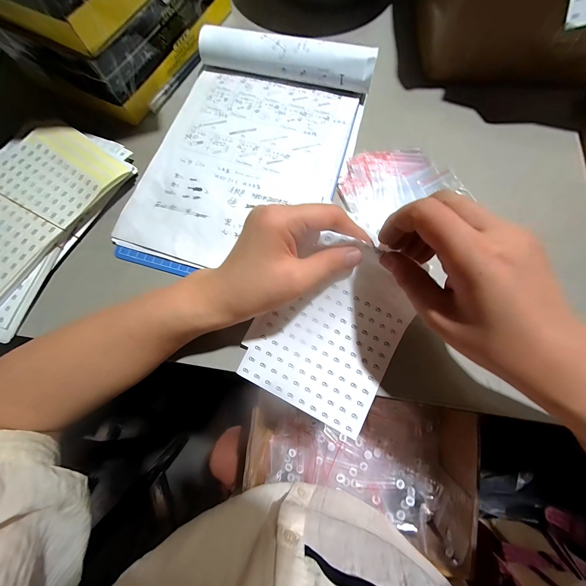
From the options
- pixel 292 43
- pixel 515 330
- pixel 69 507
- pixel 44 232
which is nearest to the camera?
pixel 515 330

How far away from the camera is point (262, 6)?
38.8 cm

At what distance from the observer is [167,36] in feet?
0.990

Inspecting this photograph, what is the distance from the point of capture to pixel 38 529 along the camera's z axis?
0.177m

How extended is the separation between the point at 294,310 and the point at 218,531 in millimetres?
195

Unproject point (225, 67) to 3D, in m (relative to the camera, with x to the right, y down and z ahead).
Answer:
(-0.085, -0.283, 0.315)

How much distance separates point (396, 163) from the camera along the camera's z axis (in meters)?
0.289

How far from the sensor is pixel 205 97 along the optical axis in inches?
12.57

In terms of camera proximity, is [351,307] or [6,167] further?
[6,167]

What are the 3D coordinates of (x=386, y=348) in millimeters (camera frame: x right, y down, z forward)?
(90, 54, 242)

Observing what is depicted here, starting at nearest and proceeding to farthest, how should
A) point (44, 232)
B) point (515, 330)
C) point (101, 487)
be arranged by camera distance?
point (515, 330)
point (44, 232)
point (101, 487)

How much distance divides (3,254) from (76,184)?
98 millimetres

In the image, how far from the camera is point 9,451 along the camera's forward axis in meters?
0.185

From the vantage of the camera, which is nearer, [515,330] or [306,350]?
[515,330]

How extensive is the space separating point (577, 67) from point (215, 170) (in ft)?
1.495

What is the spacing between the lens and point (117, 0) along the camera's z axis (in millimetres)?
243

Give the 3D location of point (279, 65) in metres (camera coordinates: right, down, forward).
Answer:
(-0.016, -0.276, 0.304)

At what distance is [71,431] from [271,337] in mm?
871

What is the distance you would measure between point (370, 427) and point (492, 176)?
33.8cm

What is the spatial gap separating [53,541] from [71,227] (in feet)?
0.888

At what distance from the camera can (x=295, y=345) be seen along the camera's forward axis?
0.793 feet

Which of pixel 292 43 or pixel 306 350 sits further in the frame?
pixel 292 43

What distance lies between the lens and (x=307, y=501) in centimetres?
28.6
